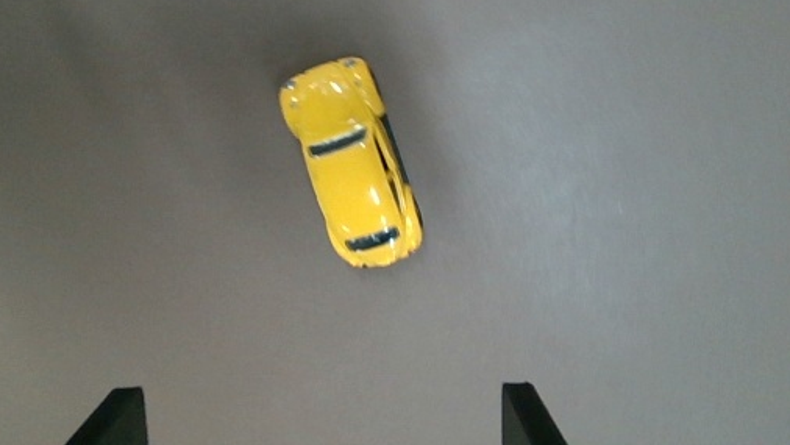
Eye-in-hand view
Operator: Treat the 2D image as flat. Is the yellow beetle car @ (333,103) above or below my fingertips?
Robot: above
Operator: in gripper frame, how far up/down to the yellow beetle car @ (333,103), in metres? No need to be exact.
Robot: up: 0.08 m
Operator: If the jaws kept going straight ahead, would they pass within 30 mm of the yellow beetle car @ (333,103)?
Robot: no
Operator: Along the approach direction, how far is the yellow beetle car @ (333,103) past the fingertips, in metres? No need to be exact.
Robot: ~0.12 m
